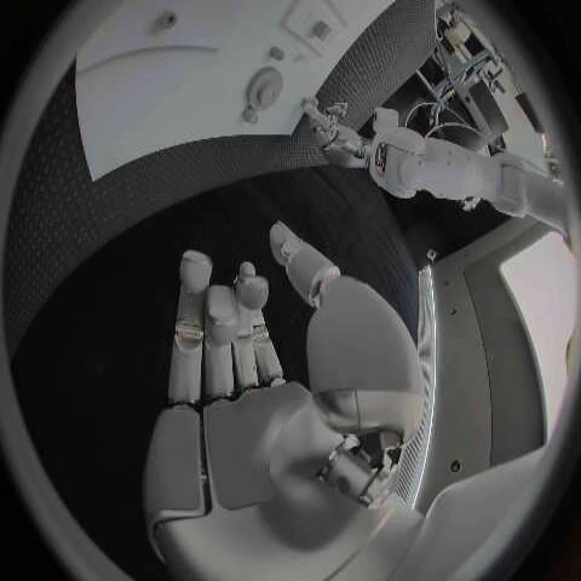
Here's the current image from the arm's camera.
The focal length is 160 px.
Q1. what is distance of point x=171, y=197 to the camera
[A] 9.5 inches
[B] 5.1 inches
A1. [A] 9.5 inches

Q2. If you measured straight from point x=208, y=122 to point x=171, y=197 with a ruler, what would you get?
[A] 17.1 inches
[B] 9.4 inches
[C] 31.0 inches
[D] 5.2 inches
A2. [D] 5.2 inches

Q3. Checking: how far is point x=164, y=142 from my camera right now?
[A] 2.7 inches
[B] 5.8 inches
A3. [B] 5.8 inches

Q4. camera to point x=174, y=166 distance pls
[A] 14.9 inches
[B] 7.8 inches
[C] 28.7 inches
A4. [B] 7.8 inches

Q5. Estimate the camera's range to point x=206, y=142.
[A] 83.0 inches
[B] 8.2 inches
[C] 38.4 inches
[D] 17.7 inches
A5. [B] 8.2 inches

